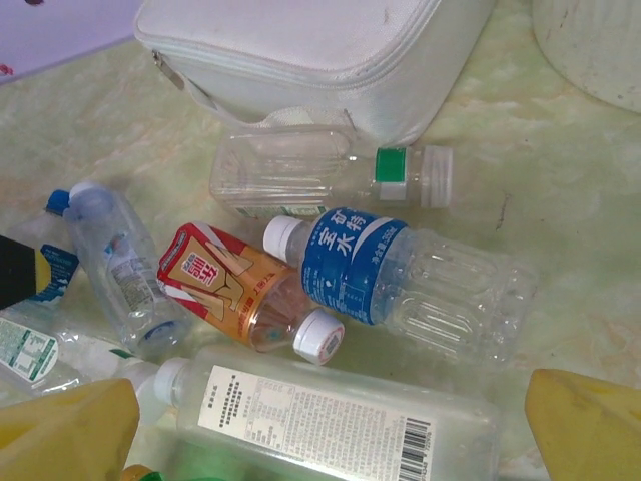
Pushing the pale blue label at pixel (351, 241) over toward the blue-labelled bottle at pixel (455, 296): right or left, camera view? right
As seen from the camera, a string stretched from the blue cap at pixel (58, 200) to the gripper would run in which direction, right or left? right
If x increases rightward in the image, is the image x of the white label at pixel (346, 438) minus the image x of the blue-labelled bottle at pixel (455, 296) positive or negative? negative
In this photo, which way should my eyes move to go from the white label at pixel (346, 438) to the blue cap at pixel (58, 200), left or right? left
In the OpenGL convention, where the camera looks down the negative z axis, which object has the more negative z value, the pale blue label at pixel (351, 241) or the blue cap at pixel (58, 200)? the blue cap
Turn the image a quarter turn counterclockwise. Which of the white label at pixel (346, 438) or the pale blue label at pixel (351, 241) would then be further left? the pale blue label
